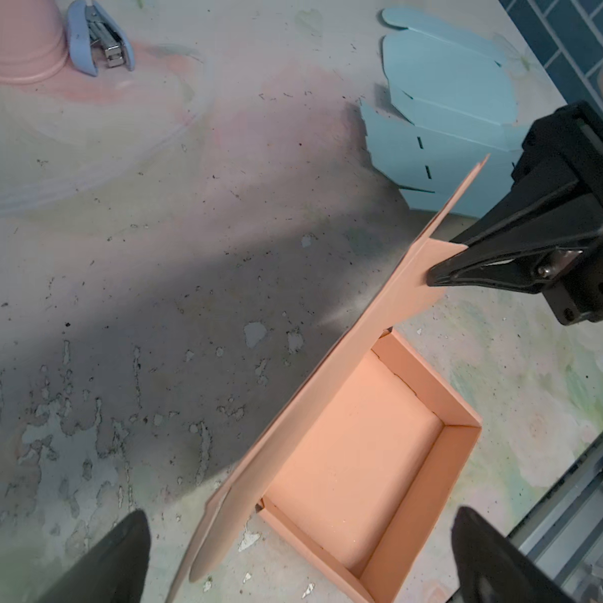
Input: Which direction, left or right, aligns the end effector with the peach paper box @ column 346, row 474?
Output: That's right.
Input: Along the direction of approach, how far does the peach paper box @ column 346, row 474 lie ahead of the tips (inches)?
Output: Looks like 5.3 in.
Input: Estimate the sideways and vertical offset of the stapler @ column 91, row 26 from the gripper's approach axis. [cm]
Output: To center the stapler @ column 91, row 26 on the tool axis, the gripper moves 17.6 cm left and 17.7 cm up.
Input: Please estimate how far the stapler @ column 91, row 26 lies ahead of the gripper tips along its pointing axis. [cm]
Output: It's 31.8 cm.
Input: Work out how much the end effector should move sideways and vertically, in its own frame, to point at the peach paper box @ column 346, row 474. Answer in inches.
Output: It's 1.6 in right and 5.2 in down in the gripper's frame.
